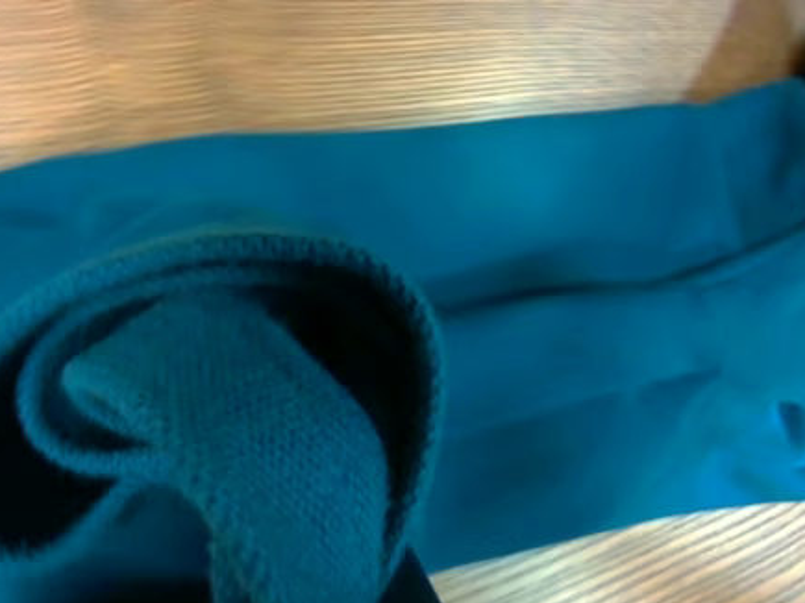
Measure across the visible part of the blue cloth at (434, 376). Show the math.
Physical size ≈ 17.7 cm
Endpoints: (386, 132), (471, 560)
Size in the image = √((471 − 386)² + (560 − 132)²) = 436 px
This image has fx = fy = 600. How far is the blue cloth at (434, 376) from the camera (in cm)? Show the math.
Distance from the camera = focal length × physical size ÷ size in the image = 600 × 17.7 ÷ 436 = 24.4 cm
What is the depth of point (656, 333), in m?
0.257
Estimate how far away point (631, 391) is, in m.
0.263
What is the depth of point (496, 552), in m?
0.260
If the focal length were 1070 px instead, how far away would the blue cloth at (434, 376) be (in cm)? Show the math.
Distance from the camera = focal length × physical size ÷ size in the image = 1070 × 17.7 ÷ 436 = 43.4 cm
